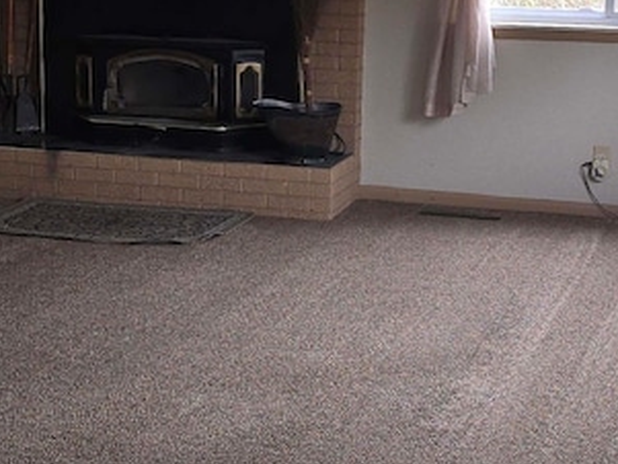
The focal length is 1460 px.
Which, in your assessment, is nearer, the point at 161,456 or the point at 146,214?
the point at 161,456

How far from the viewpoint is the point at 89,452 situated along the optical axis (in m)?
3.63

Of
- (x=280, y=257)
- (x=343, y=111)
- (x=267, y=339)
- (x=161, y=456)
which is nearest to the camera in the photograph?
(x=161, y=456)

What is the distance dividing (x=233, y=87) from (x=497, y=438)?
10.5ft

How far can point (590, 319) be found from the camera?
4.93m

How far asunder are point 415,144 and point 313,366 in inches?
101

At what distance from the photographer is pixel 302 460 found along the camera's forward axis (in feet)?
11.9

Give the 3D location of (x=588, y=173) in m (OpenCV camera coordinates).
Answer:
(1.25, -0.26, 6.51)

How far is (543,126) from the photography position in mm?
6539

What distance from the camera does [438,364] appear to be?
14.4ft

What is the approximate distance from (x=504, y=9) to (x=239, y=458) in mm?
3553

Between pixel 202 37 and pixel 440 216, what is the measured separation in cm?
139

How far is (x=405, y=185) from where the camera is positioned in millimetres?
6784

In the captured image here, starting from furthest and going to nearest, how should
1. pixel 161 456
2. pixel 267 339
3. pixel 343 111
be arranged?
pixel 343 111 > pixel 267 339 > pixel 161 456

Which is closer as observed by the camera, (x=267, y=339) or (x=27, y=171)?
(x=267, y=339)

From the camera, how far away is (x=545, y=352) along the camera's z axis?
4551 millimetres

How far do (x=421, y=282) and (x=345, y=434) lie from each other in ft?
5.34

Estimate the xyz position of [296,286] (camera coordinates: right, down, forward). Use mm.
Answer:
(-45, 196, 5270)

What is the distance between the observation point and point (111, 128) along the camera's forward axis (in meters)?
6.87

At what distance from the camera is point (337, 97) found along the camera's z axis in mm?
6729

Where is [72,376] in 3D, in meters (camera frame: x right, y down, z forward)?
(-0.68, 0.42, 4.20)

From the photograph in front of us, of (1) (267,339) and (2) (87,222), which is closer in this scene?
(1) (267,339)

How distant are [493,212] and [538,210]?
207 millimetres
